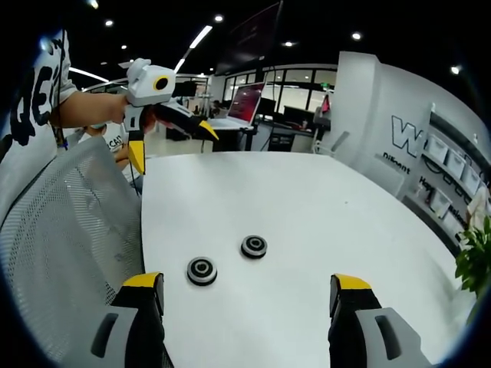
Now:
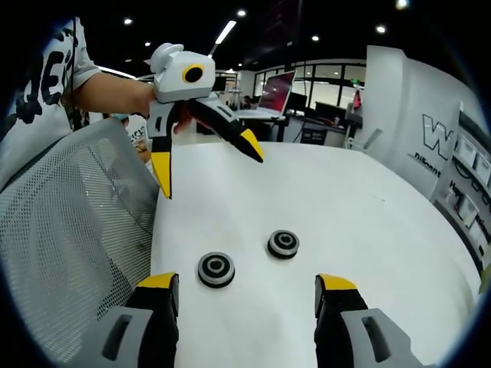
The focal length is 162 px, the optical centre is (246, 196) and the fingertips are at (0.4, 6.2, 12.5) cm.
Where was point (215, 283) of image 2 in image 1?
[201, 281]
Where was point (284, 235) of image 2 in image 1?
[254, 240]
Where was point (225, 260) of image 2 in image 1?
[209, 263]
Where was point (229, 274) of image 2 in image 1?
[212, 274]
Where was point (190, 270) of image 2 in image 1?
[179, 273]
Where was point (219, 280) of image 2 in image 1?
[205, 279]
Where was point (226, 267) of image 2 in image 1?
[210, 269]
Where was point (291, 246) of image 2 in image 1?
[260, 248]
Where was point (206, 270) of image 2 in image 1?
[194, 271]
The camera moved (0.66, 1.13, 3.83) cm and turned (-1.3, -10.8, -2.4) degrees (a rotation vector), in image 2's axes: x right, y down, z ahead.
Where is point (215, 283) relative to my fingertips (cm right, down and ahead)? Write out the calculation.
Match in image 1: (201, 281)
Lens distortion: too large to triangulate
Estimated depth ≈ 15.6 cm
Right of the camera ≈ -3.4 cm
Down from the camera ≈ 9.4 cm
Offset = (right, down, depth) - fingertips = (-3.4, 9.4, 15.6) - (0.4, 6.2, 12.5) = (-3.8, 3.2, 3.1) cm
Between the fingers? no
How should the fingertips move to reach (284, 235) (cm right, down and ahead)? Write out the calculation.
Match in image 1: (254, 240)
Lens distortion: small
Corrected for the turn = (254, 240) rotated by (1.3, 10.8, 2.4) degrees = (283, 238)
Shift in y = 238 - 235 = 3 px, too small to triangulate
Estimated depth ≈ 21.7 cm
Right of the camera ≈ 5.2 cm
Down from the camera ≈ 5.4 cm
Offset = (right, down, depth) - fingertips = (5.2, 5.4, 21.7) - (0.4, 6.2, 12.5) = (4.8, -0.8, 9.2) cm
Between the fingers? no
